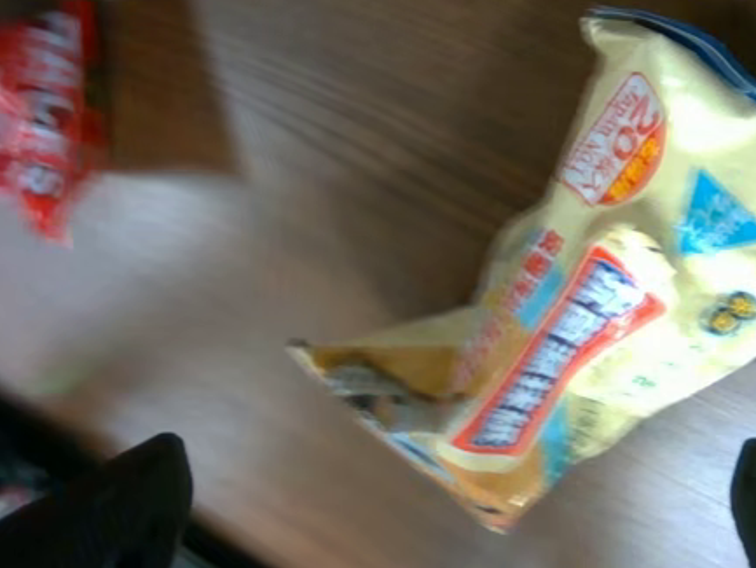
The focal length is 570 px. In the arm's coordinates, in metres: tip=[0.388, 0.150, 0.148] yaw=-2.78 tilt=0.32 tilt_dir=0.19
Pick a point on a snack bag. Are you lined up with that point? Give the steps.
Snack bag: at (683, 144)
Where the gripper would land: (581, 212)
Offset right in the picture ≈ 0.033 m
Offset up in the picture ≈ 0.038 m
Picture right, in the arm's axes = (cos(yaw), sin(yaw)) = (cos(-2.78), sin(-2.78)) = (-0.935, -0.354)
Picture up, in the arm's axes = (-sin(yaw), cos(yaw)) = (0.354, -0.935)
Move = offset right * picture right + offset up * picture up = 0.033 * (-0.935, -0.354) + 0.038 * (0.354, -0.935) = (-0.017, -0.047) m
Target = tip + move = (0.388, 0.150) + (-0.017, -0.047) = (0.371, 0.103) m
Distance to move = sqrt((-0.017)^2 + (-0.047)^2) = 0.050 m
Lined up (within 0.02 m)? 0.050 >= 0.02, so no
